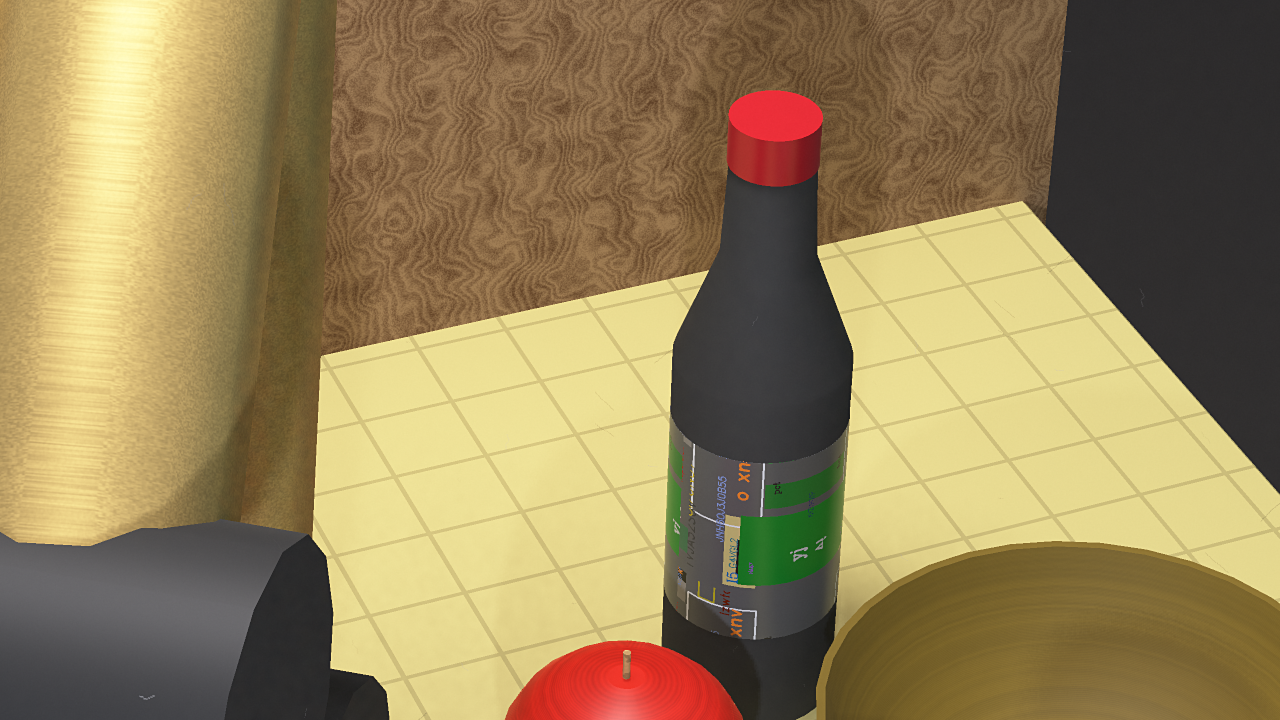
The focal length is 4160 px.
Q1. For my depth test, please say which of the spot at pixel column 603, row 327 and the spot at pixel column 734, row 378 is the farther object. Reply in plain English.
A1. the spot at pixel column 603, row 327

Q2. Please tell me the depth of the bottle at column 760, row 429 as seen from the camera. I need it in metres. Roughly is fine. Reply in plain English.
A2. The depth is 1.4 m.

Q3. Please tell me the depth of the spot at pixel column 678, row 524 as seen from the camera. I need it in metres. Roughly is fine. Reply in plain English.
A3. It's roughly 1.4 m from the lens.

Q4. Camera distance of the spot at pixel column 340, row 632 (metres)? Roughly is fine. Reply in plain English.
A4. Somewhere near 1.5 m.

Q5. Measure how far the spot at pixel column 440, row 702 and the spot at pixel column 678, row 524 are from each other. I need it in metres. Roughly is fine. Reply in plain English.
A5. Around 0.1 m.

Q6. How much distance lies between the bottle at column 760, row 429 and the spot at pixel column 340, row 632, point to point (metres)? Roughly is fine. Reply in plain English.
A6. They're about 0.2 m apart.

